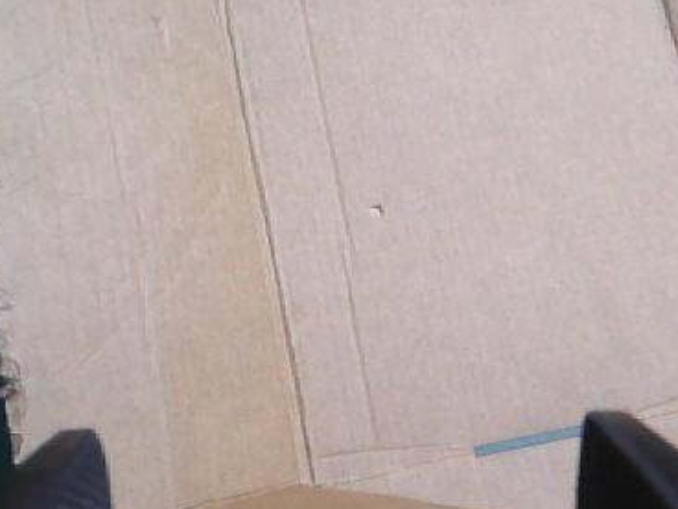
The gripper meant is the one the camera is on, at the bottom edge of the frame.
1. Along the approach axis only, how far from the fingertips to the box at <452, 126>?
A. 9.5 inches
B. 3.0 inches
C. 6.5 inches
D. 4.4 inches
A. 9.5 inches
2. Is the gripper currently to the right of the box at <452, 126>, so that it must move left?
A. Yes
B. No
B. No
